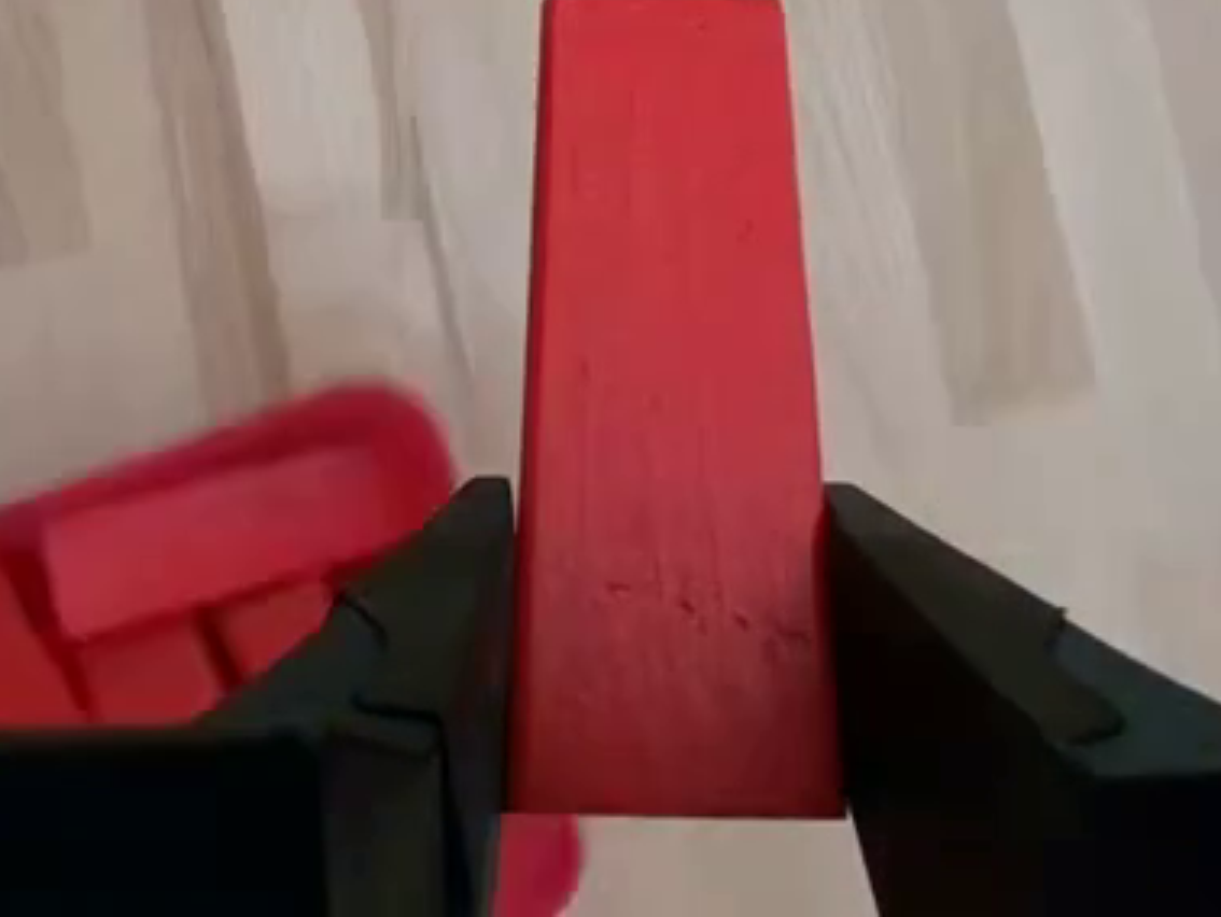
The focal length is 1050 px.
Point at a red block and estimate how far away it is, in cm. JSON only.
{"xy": [676, 689], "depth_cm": 8.9}
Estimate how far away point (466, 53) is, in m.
0.302
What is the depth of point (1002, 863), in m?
0.068
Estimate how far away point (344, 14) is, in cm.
29.7
